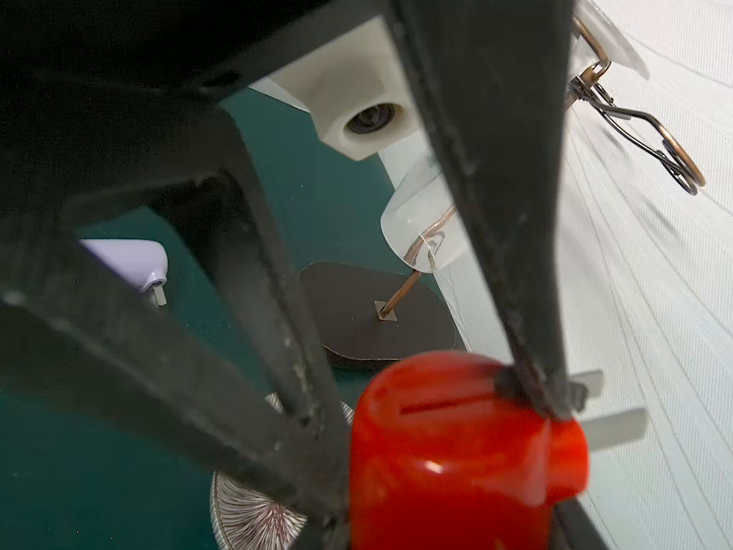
Give an estimate of the distance between the spot at pixel (87, 546) and the red plastic flashlight at (449, 505).
about 27.9 cm
I'd like the distance from the camera to the spot at pixel (653, 325).
about 37.1 cm
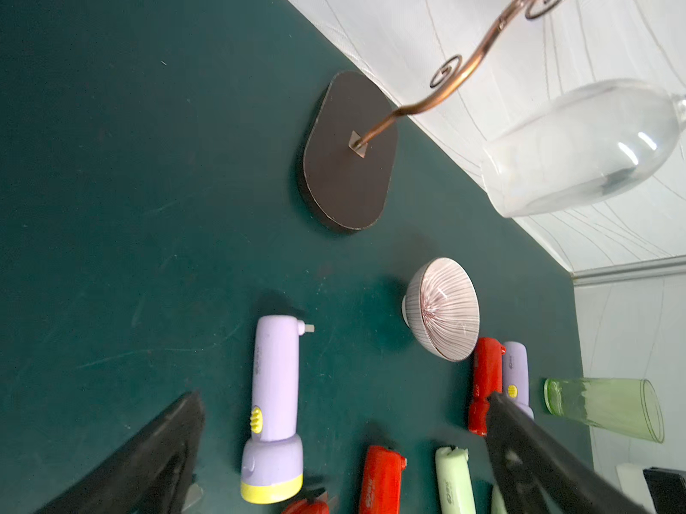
Give an estimate of the distance between the lilac flashlight at (274, 401) and the spot at pixel (184, 240).
about 14.2 cm
I'd like the distance from the camera to the lilac flashlight at (274, 401).
about 22.4 cm
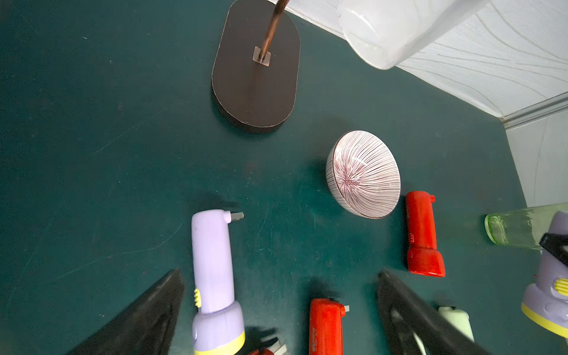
Give an estimate of the distance between the lilac flashlight at (212, 261) and the spot at pixel (179, 338).
about 7.9 cm
I'd like the distance from the camera to the lilac flashlight at (212, 261).
about 19.0 cm
